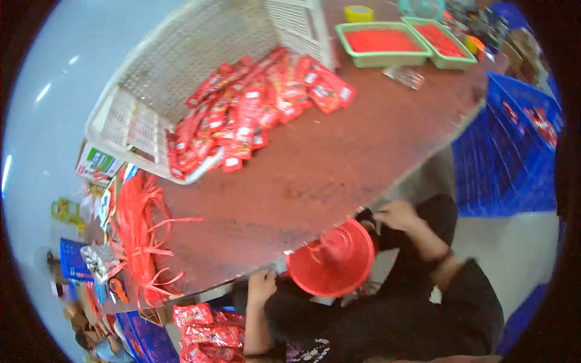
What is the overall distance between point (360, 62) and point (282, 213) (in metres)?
0.549

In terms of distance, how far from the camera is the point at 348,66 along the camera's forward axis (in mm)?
549

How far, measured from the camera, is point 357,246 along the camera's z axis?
473 mm

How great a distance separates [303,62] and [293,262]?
62.0 centimetres

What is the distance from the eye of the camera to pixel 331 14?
2.054 ft

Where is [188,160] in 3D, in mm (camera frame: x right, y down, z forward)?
(-322, -45, 557)

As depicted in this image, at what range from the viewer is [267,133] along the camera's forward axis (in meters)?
0.547

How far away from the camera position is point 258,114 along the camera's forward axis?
521mm

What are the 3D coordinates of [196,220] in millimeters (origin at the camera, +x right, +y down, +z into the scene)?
(-272, 140, 508)

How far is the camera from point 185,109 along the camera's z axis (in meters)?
0.681

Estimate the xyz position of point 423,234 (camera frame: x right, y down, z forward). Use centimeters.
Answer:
(30.3, 13.2, 31.2)

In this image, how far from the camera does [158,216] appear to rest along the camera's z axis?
1.959 feet

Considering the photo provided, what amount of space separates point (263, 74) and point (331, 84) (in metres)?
0.233

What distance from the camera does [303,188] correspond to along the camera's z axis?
459 millimetres

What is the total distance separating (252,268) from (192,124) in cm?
50.8

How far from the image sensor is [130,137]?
39.6cm

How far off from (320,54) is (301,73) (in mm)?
90
